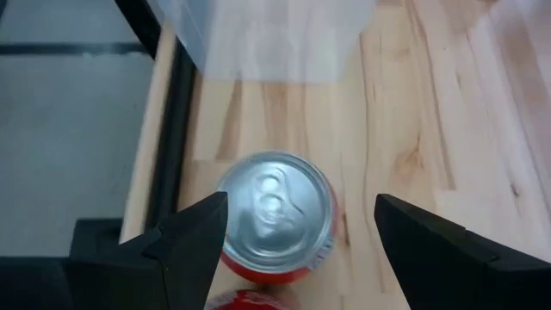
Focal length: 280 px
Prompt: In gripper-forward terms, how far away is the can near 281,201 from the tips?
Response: About 0.5 in.

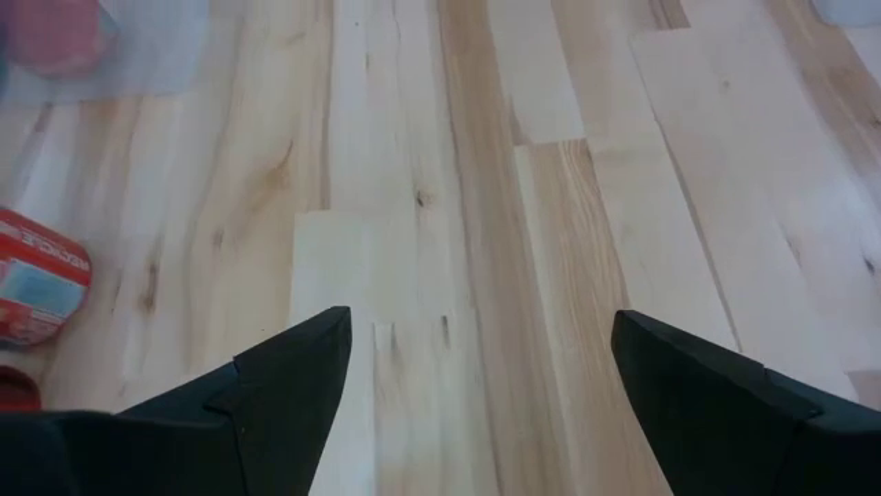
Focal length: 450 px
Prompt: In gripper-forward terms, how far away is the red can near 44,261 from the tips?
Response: About 4.2 in.

